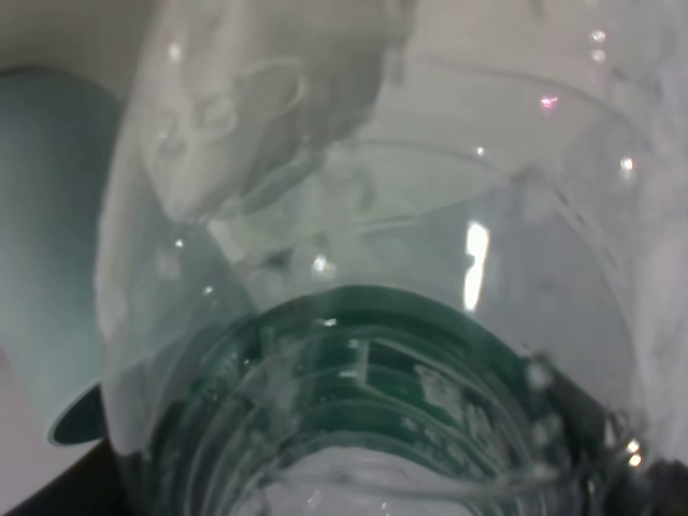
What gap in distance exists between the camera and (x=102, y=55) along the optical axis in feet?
0.746

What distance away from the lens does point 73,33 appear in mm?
219

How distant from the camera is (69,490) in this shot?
0.270 feet

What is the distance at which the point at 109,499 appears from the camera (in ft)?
0.307

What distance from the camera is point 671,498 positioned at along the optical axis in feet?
0.297

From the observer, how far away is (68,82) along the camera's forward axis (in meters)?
0.222

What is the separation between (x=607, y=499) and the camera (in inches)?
4.21

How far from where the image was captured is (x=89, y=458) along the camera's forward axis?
91 millimetres

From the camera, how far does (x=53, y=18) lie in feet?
0.696
